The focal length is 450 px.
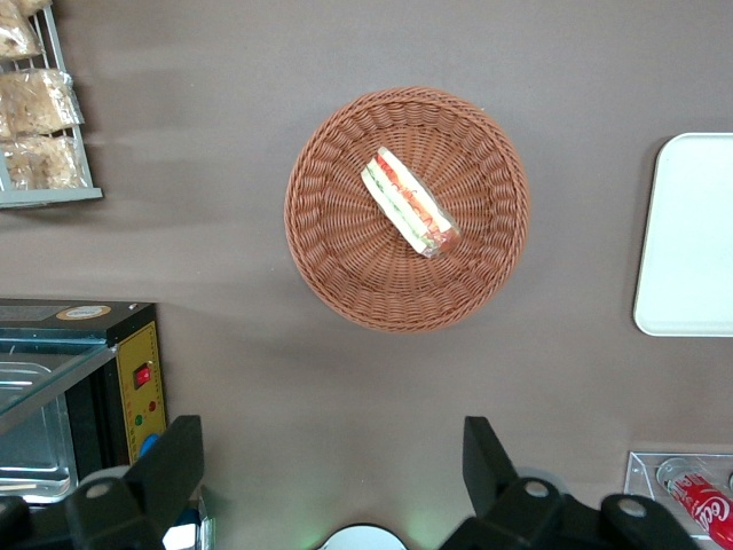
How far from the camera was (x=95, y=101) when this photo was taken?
0.573 m

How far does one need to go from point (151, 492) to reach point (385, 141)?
1.654 feet

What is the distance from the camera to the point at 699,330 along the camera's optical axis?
61.2 centimetres

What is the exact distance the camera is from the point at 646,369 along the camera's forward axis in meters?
0.631

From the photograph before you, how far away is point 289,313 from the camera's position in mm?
630

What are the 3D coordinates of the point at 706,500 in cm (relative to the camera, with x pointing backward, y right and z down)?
(-59.4, 45.1, 29.4)

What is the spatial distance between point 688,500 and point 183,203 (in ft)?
2.635

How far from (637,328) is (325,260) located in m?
0.443

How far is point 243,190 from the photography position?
23.33 inches

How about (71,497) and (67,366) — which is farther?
(67,366)

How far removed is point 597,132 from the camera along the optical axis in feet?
1.837

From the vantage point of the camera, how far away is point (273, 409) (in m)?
0.666

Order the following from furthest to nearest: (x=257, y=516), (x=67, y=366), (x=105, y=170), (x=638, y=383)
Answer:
(x=257, y=516), (x=638, y=383), (x=105, y=170), (x=67, y=366)

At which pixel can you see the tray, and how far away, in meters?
(692,236), 0.583 meters

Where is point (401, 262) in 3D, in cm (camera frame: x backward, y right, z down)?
(-59.4, 4.2, -2.4)

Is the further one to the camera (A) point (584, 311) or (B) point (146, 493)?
(A) point (584, 311)

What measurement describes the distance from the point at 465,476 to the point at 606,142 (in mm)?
553

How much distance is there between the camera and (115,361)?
0.536 meters
